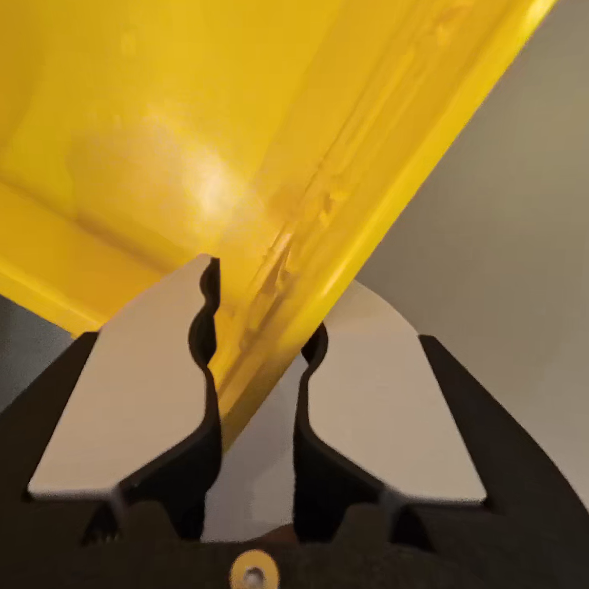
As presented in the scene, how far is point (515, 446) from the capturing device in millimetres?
74

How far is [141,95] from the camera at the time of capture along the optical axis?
0.561ft

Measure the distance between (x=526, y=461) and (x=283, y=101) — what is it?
0.148 metres

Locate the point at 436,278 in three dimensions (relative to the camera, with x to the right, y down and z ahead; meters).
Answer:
(0.063, -0.008, 0.194)

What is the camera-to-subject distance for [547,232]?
0.185 meters

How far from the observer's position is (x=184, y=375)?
0.265 feet

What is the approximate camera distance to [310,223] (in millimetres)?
118

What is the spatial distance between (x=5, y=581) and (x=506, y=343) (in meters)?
0.203

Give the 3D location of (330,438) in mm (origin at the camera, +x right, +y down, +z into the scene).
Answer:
(6, 24, 72)

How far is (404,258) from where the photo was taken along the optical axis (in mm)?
193

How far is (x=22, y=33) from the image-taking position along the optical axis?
167mm

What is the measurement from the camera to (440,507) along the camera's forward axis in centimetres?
6.4

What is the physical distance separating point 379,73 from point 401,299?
0.101 m

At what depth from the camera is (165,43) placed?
0.163m

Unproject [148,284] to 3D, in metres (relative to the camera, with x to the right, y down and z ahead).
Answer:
(-0.069, -0.005, 0.185)
